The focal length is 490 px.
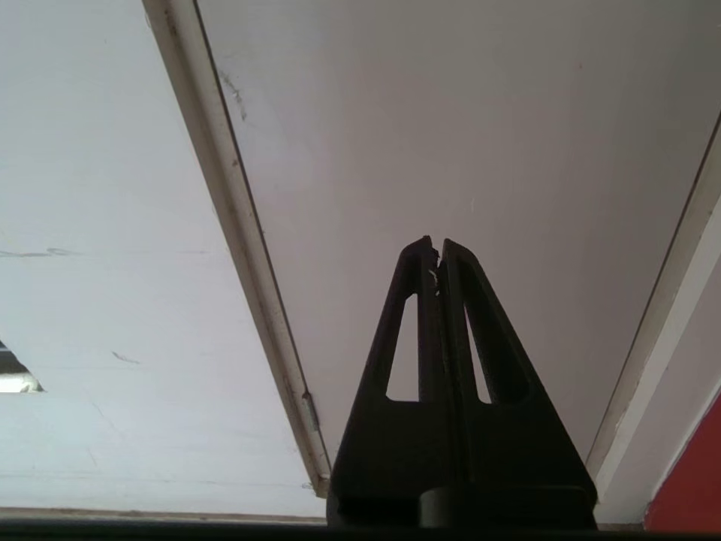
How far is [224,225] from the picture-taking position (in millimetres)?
586

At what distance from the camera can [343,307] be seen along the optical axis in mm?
690

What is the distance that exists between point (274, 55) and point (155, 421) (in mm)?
684

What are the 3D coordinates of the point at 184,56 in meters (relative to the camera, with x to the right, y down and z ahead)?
(-0.169, -0.207, 0.487)

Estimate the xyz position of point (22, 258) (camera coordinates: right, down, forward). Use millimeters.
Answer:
(-429, -15, 652)

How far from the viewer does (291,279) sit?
0.665 meters

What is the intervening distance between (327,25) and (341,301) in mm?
352

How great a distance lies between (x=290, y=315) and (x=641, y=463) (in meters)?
0.656

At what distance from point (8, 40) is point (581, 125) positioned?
55.0 centimetres

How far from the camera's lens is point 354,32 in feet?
1.492

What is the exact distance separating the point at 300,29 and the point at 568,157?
0.985ft

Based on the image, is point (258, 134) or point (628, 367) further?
point (628, 367)

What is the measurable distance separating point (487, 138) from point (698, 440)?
602mm

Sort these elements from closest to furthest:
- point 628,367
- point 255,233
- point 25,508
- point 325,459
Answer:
point 255,233 → point 628,367 → point 325,459 → point 25,508

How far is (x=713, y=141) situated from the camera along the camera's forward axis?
0.480 meters

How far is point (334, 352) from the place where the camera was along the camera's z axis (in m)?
0.754

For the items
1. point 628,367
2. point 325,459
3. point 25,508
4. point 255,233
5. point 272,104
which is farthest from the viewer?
point 25,508

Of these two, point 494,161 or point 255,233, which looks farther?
point 255,233

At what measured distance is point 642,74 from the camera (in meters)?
0.446

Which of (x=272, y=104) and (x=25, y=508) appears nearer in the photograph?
(x=272, y=104)

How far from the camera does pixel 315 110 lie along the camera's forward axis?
0.508m

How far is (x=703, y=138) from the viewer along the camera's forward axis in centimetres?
47.7

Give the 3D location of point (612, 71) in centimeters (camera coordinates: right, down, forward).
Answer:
(24.0, -19.0, 44.7)
